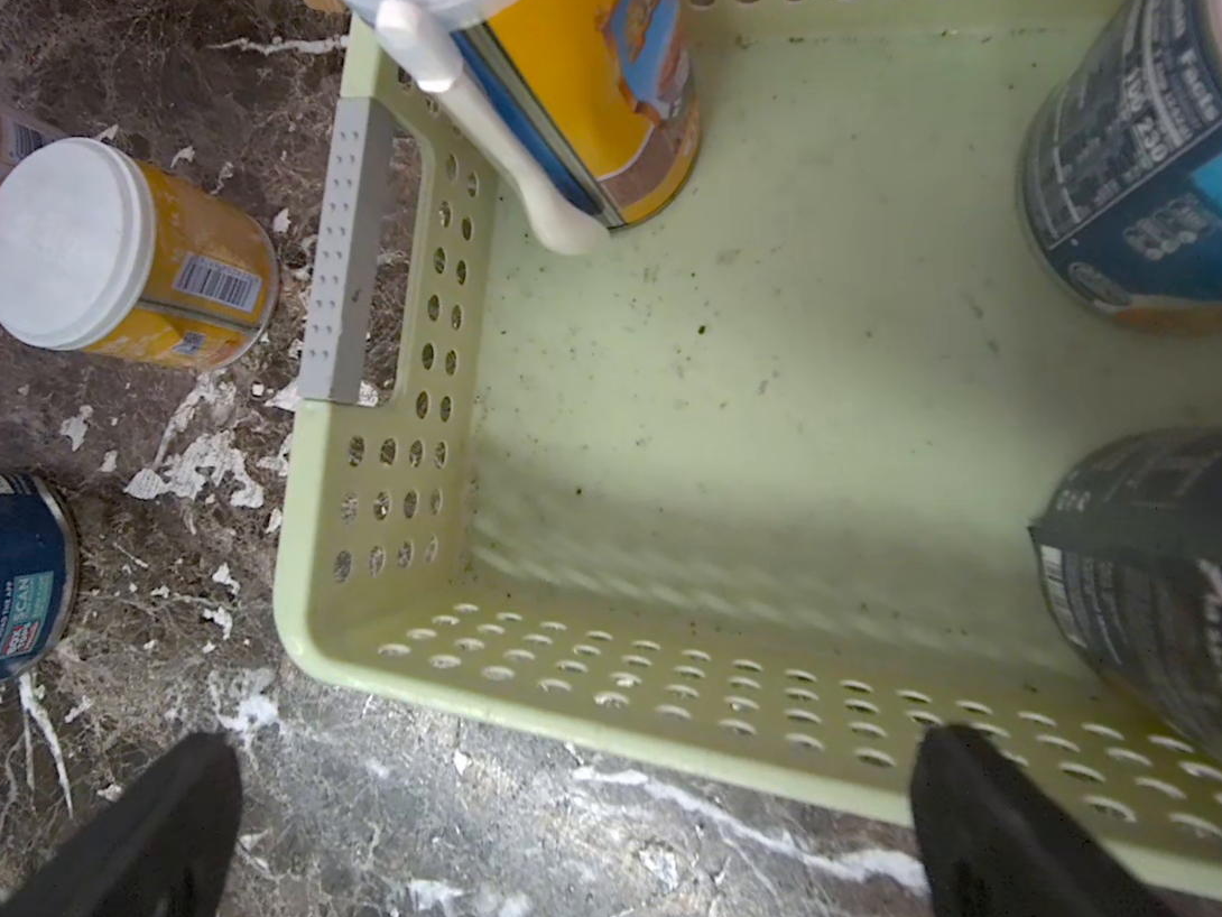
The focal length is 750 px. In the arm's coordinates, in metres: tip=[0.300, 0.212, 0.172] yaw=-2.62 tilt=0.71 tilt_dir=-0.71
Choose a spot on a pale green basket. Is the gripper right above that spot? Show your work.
Pale green basket: pixel (659, 534)
Where the gripper would land: (706, 617)
Offset right in the image ≈ -0.015 m
Offset up in the image ≈ 0.025 m
Image right, in the arm's axes = (cos(yaw), sin(yaw)) = (cos(-2.62), sin(-2.62)) = (-0.867, -0.498)
Image up, in the arm's axes = (-sin(yaw), cos(yaw)) = (0.498, -0.867)
Move = offset right × image right + offset up × image up = -0.015 × (-0.867, -0.498) + 0.025 × (0.498, -0.867) = (0.025, -0.014) m
Goal = tip + move = (0.300, 0.212) + (0.025, -0.014) = (0.325, 0.198) m
Distance to move = √(0.025² + (-0.014)²) = 0.029 m
Lined up (within 0.02 m)? 0.029 ≥ 0.02, so no
